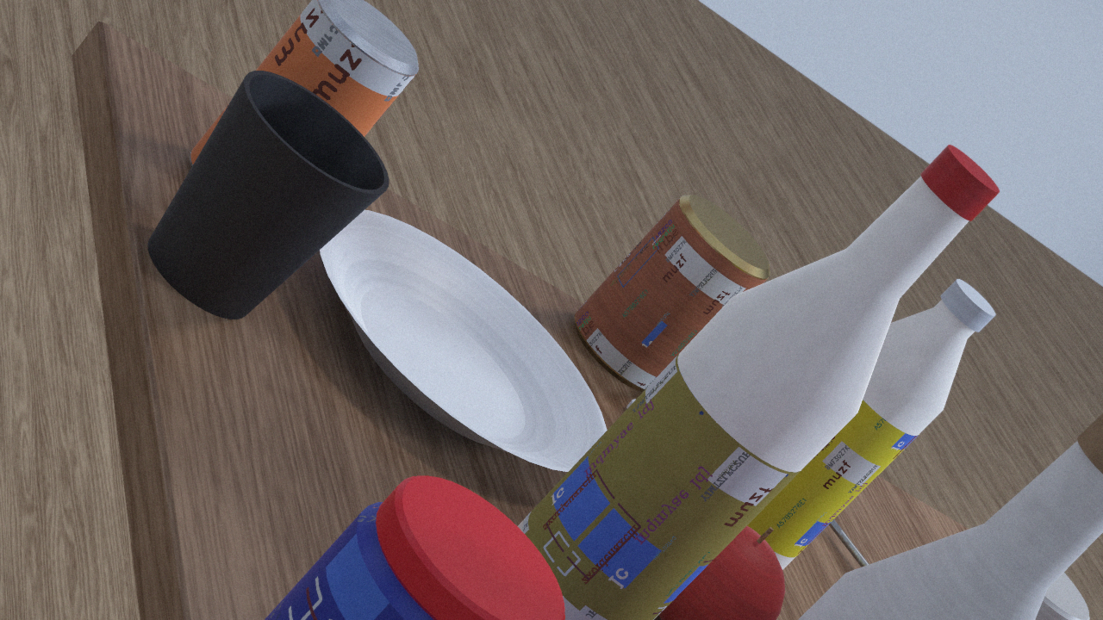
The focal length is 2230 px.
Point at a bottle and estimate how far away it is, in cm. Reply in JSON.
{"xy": [741, 410], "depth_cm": 96.7}
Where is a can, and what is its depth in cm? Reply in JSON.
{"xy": [669, 290], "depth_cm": 136.2}
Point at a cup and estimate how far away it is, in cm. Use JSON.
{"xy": [264, 195], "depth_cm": 103.8}
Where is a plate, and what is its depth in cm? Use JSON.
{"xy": [461, 343], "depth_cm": 125.0}
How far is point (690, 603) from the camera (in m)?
1.127
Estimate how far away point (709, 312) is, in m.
1.368
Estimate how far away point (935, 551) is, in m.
0.802
